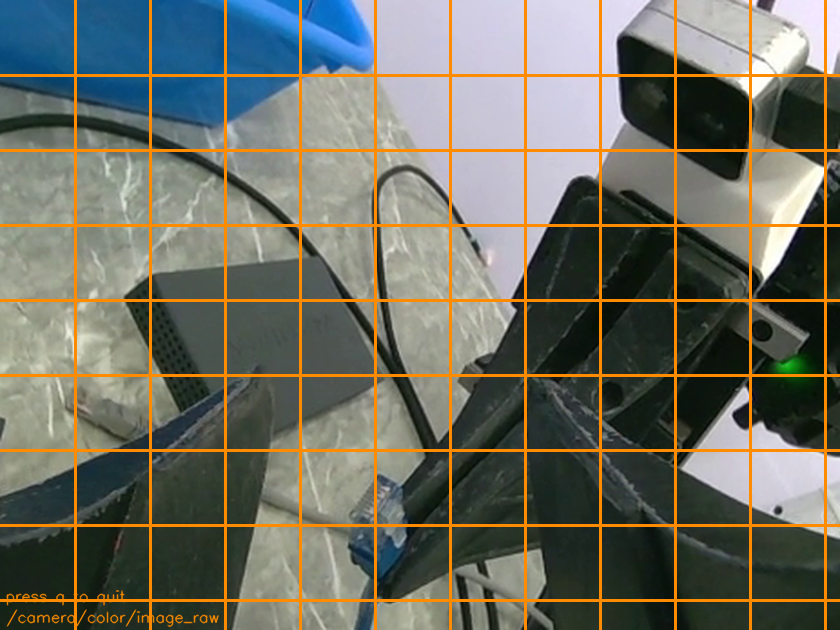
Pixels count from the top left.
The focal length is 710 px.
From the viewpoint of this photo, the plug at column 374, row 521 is 157 millimetres away.
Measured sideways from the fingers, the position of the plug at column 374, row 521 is 5 millimetres to the left.
